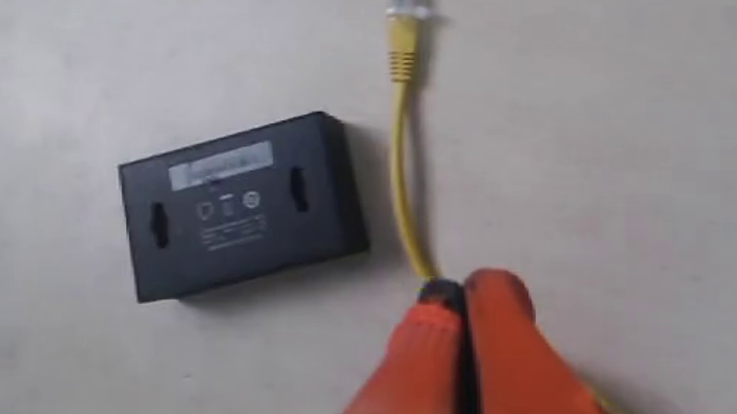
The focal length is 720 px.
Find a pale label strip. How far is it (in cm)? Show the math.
Pixel: (220, 163)
Opposite edges: (169, 179), (272, 152)
Apparent size = sqrt((272 - 169)^2 + (179 - 152)^2) = 106 px
Actual size ≈ 4.1 cm
Depth = focal length * actual size / apparent size = 720 * 4.1 / 106 = 27.8 cm
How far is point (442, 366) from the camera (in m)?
0.088
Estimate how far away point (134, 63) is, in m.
0.310
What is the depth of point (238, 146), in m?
0.268
